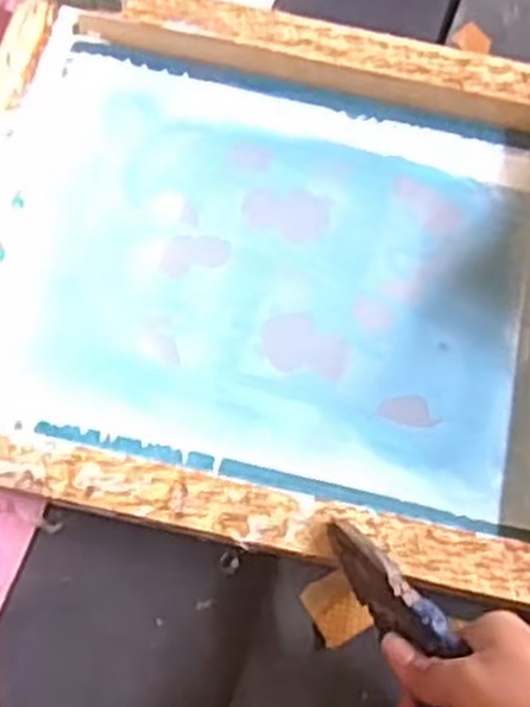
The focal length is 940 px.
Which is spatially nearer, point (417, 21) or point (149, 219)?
point (149, 219)

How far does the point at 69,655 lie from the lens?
1.884 feet

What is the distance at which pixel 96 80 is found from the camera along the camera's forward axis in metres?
0.669

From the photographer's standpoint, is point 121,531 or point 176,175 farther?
point 176,175

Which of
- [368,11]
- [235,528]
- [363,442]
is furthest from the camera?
[368,11]

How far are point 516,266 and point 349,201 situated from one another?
125 millimetres

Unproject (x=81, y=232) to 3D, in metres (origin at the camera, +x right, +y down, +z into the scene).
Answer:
(-0.126, -0.083, 0.634)

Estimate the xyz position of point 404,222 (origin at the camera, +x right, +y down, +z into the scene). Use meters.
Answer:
(0.099, -0.093, 0.664)

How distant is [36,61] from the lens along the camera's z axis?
640 mm

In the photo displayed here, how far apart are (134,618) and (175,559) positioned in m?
0.042

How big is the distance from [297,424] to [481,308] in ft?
0.499

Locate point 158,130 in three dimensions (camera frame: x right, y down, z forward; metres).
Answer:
(-0.077, -0.162, 0.668)

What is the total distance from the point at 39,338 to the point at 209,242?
0.134 m

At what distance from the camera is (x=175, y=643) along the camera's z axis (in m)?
0.581

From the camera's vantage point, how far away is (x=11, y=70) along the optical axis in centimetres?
63.2

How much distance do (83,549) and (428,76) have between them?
40.2 cm

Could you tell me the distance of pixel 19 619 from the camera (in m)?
0.575

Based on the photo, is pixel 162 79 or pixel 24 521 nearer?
pixel 24 521

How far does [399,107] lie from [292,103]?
0.260 feet

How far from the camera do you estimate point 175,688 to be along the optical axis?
572 mm

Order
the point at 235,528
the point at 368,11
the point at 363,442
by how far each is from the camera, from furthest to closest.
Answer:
the point at 368,11 > the point at 363,442 > the point at 235,528

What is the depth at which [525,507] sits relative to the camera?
0.622m

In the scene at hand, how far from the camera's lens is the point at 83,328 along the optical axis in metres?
0.618
